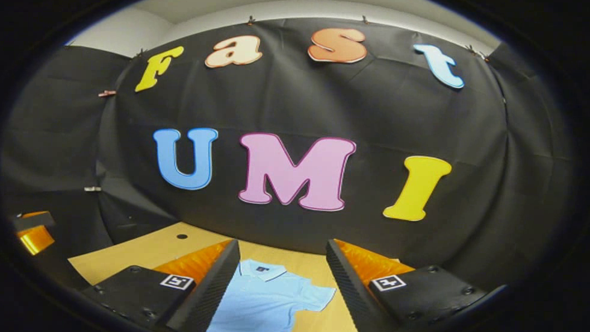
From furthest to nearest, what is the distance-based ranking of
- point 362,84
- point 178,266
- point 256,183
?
point 256,183 → point 362,84 → point 178,266

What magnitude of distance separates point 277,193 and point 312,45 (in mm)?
581

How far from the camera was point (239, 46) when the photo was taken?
47.7cm

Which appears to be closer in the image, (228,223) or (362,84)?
(362,84)

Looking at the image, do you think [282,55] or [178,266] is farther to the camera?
[282,55]

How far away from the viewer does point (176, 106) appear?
0.561 metres

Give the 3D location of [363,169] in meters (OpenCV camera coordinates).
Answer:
(0.211, 0.008, 0.536)

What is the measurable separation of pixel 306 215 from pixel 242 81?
554mm

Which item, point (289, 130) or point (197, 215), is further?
point (197, 215)

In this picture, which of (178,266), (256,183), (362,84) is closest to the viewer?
(178,266)

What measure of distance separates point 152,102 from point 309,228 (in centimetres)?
90.7

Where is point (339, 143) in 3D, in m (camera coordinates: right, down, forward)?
(0.132, -0.075, 0.524)

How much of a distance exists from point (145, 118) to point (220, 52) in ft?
1.567

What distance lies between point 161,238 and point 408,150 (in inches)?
41.72

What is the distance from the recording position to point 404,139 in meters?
0.485

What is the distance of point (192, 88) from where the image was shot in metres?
0.537

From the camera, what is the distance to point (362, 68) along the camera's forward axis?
0.450 m

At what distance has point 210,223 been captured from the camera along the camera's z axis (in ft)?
2.288

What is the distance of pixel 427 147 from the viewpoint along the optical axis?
18.37 inches

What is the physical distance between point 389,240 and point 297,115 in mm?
622

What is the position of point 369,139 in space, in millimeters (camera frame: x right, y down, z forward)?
(226, -92, 509)

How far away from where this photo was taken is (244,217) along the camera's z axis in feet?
2.152

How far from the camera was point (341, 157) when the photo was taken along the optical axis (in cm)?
53.5
